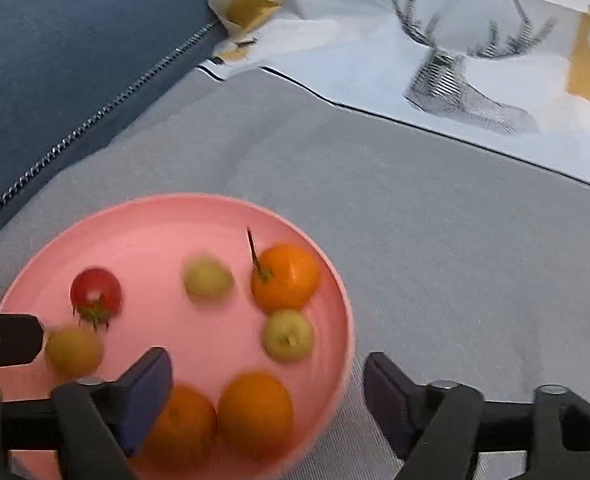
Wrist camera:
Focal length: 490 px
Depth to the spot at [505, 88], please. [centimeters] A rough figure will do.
43 cm.
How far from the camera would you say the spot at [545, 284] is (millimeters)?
289 mm.
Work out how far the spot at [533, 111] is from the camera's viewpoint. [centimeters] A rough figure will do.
42 cm.
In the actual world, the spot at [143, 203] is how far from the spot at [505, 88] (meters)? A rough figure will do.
0.35 m.
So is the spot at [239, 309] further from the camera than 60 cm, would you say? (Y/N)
N.
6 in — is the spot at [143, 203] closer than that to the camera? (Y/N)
N.
